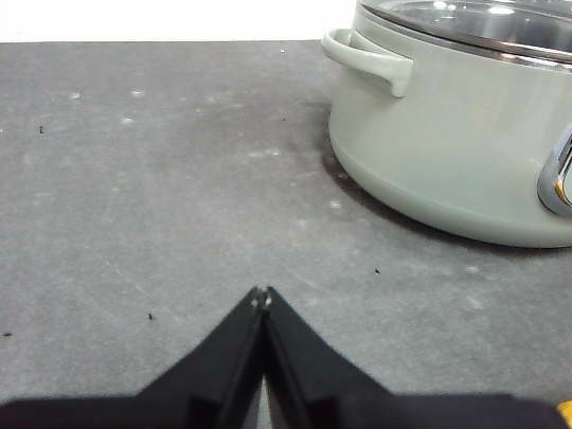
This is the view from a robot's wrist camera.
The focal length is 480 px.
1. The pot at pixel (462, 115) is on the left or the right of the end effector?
Right.
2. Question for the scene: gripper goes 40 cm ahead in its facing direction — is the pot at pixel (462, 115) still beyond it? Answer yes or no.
No.
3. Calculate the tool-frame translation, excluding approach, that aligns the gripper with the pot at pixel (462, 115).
Right by 12.0 cm and up by 2.1 cm.
